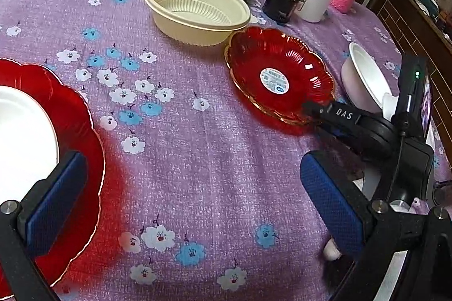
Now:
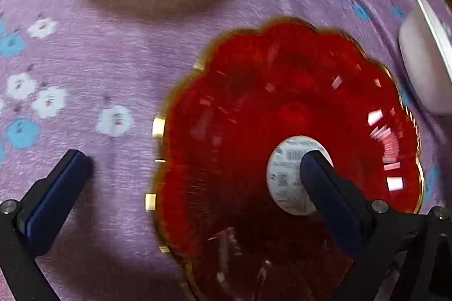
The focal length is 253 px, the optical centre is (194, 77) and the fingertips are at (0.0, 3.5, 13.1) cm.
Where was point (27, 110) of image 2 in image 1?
[152, 98]
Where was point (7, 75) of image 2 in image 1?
[133, 80]
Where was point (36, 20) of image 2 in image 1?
[142, 52]
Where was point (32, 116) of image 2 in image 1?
[156, 100]
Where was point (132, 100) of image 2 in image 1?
[208, 96]
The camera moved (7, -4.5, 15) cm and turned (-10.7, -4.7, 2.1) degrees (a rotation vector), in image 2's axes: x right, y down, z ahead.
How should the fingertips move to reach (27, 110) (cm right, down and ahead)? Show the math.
In image 1: (152, 98)
Lens distortion: too large to triangulate
Estimated depth: about 11.7 cm
Right of the camera: about -9.3 cm
Down from the camera: about 1.9 cm
Offset = (right, down, depth) - fingertips = (-9.3, 1.9, 11.7) - (0.0, 3.5, 13.1) = (-9.3, -1.6, -1.4) cm
Between the fingers? no
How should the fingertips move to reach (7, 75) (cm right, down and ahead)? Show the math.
In image 1: (133, 80)
Lens distortion: too large to triangulate
Estimated depth: about 12.4 cm
Right of the camera: about -11.5 cm
Down from the camera: about -0.1 cm
Offset = (right, down, depth) - fingertips = (-11.5, -0.1, 12.4) - (0.0, 3.5, 13.1) = (-11.5, -3.6, -0.7) cm
Between the fingers? no
